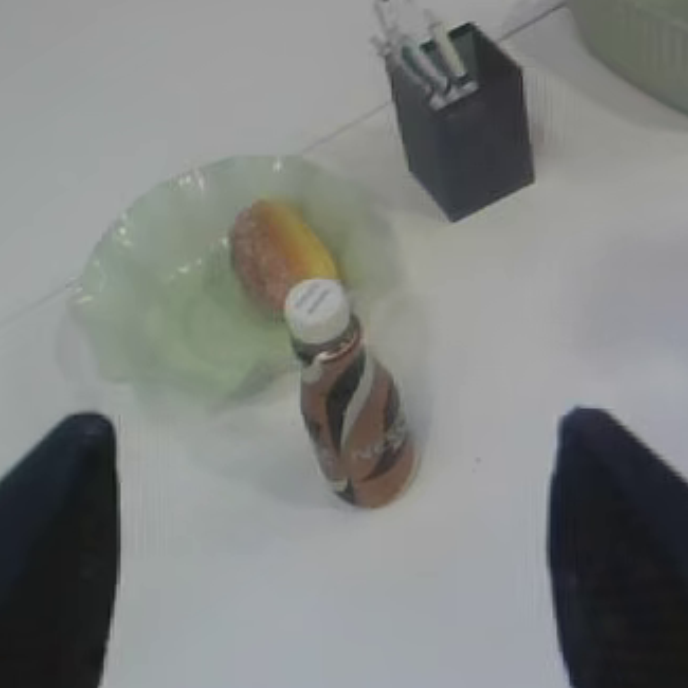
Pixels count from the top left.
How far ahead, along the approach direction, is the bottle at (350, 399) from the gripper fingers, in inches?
15
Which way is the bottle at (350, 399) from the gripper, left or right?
right
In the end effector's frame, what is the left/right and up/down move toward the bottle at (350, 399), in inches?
right by 1 / down by 9
